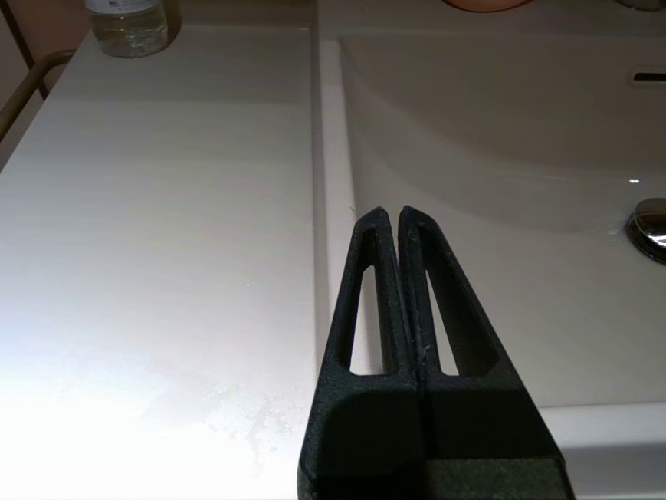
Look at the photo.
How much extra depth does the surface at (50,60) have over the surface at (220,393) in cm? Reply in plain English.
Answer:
Behind the surface at (220,393), at a greater camera distance, sits the surface at (50,60), by 24.5 centimetres.
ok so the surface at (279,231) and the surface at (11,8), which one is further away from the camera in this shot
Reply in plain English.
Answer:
Of the surface at (279,231) and the surface at (11,8), the more remote from the camera is the surface at (11,8).
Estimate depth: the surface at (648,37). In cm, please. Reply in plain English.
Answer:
The camera's distance to the surface at (648,37) comes out to 41.6 centimetres.
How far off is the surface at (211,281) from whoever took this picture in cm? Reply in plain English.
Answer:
The z-distance from the camera to the surface at (211,281) is 31.0 centimetres.
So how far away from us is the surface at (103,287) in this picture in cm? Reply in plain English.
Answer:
Along the camera's viewing axis, the surface at (103,287) is 30.6 centimetres out.
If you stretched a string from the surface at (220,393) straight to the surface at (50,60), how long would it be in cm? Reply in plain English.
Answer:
The segment joining the surface at (220,393) and the surface at (50,60) has a length of 42.7 centimetres.
